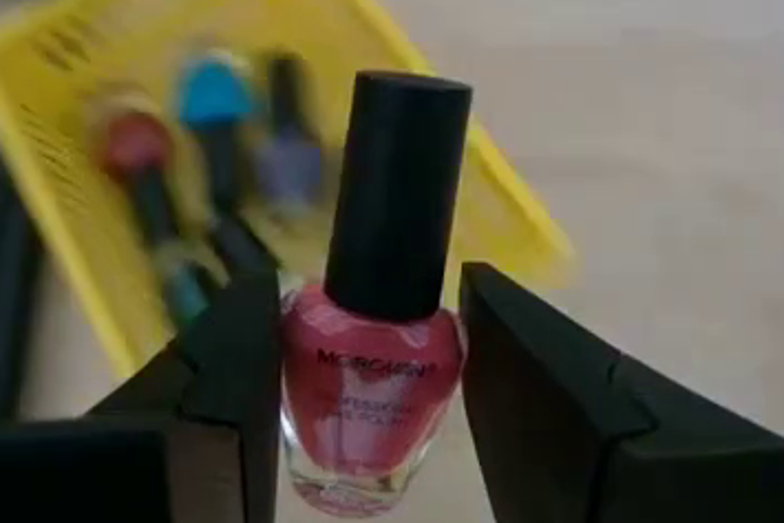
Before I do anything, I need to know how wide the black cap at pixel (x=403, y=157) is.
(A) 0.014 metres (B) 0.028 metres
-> A
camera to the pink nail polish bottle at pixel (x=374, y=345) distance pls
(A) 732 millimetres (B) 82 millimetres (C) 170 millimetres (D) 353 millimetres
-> B
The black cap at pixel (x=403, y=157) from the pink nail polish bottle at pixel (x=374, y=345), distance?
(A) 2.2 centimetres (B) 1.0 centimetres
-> A
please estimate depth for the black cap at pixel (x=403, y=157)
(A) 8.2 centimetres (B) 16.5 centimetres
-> A
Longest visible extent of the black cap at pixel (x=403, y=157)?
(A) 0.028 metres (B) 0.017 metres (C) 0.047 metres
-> A
